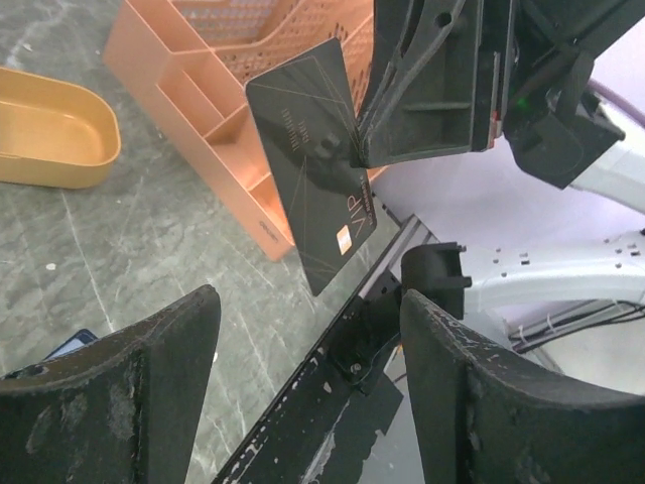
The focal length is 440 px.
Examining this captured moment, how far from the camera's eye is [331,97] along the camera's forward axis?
0.534 ft

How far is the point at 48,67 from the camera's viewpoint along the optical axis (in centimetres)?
47.0

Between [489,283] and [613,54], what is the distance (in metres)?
0.37

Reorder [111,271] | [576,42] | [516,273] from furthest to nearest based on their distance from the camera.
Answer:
[516,273]
[111,271]
[576,42]

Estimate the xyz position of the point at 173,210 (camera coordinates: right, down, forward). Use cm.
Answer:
(-16.2, -3.5, 47.5)

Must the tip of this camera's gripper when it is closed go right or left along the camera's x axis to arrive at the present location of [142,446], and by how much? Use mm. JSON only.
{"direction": "left", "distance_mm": 32}

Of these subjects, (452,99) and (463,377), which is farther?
(452,99)

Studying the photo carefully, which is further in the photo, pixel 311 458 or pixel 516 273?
pixel 516 273

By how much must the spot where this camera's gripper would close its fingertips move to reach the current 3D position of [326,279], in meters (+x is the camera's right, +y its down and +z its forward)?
(0.006, -0.003, 0.024)

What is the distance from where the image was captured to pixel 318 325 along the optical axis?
51.9 cm

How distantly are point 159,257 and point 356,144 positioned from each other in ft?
1.03

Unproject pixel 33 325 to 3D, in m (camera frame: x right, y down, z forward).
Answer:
(-0.223, 0.064, 0.335)

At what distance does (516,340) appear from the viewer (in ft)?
2.55

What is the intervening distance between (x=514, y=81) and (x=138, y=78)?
41.2cm

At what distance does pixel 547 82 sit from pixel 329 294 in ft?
1.14

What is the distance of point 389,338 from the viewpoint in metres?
0.54

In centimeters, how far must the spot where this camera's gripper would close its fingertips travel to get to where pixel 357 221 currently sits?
5.2

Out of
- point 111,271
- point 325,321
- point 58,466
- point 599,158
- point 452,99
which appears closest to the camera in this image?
point 58,466

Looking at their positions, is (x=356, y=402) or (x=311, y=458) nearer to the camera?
(x=311, y=458)

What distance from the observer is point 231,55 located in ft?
1.86

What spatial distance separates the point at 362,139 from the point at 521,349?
72.0 centimetres

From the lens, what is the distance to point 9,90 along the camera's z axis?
401 mm

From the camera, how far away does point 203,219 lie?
19.41 inches

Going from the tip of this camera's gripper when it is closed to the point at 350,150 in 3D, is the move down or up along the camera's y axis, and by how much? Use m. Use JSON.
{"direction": "up", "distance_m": 0.056}

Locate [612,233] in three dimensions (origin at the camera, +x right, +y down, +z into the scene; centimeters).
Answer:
(44.4, -1.3, 65.7)

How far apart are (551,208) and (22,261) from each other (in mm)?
694

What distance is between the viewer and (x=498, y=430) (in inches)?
2.56
